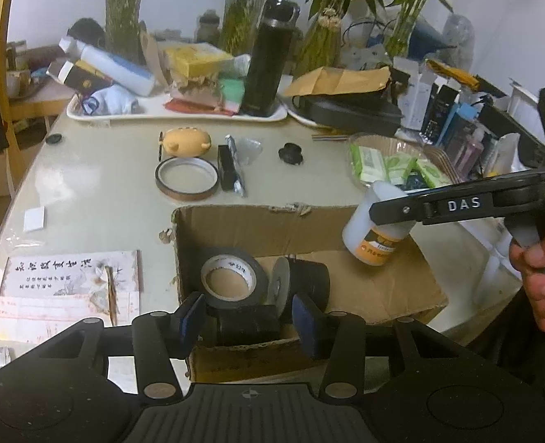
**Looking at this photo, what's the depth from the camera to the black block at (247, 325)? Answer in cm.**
22.5 cm or so.

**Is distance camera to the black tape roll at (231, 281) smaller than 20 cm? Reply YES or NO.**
NO

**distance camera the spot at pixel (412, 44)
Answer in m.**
Roughly 0.972 m.

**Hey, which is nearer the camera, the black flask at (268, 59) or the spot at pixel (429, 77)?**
I'd say the black flask at (268, 59).

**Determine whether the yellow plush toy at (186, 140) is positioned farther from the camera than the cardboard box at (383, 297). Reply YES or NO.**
YES

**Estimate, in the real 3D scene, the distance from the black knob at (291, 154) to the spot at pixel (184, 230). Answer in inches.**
That's roughly 10.5 in.

